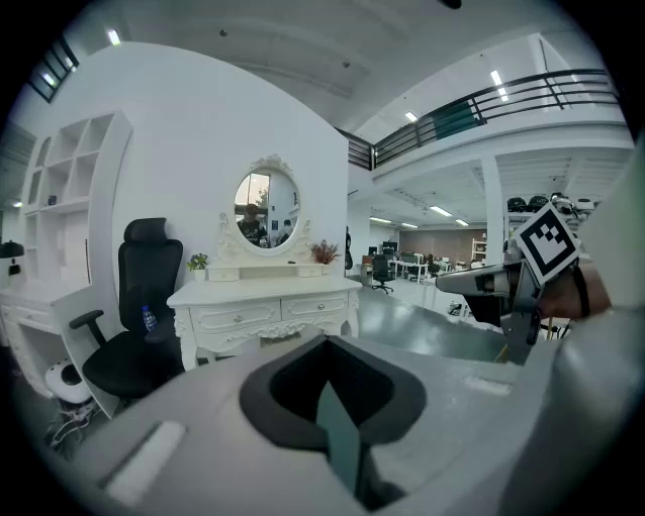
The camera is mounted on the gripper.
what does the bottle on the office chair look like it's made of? It looks like clear plastic.
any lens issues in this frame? Yes, there's strong fisheye distortion, with straight lines bending and the corners going black.
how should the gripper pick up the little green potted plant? Grip it gently by the pot, not the leaves, and keep it upright.
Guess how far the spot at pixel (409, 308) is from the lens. 2.72 m.
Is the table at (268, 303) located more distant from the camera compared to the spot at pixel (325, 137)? No.
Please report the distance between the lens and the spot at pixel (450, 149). 1.47 m.
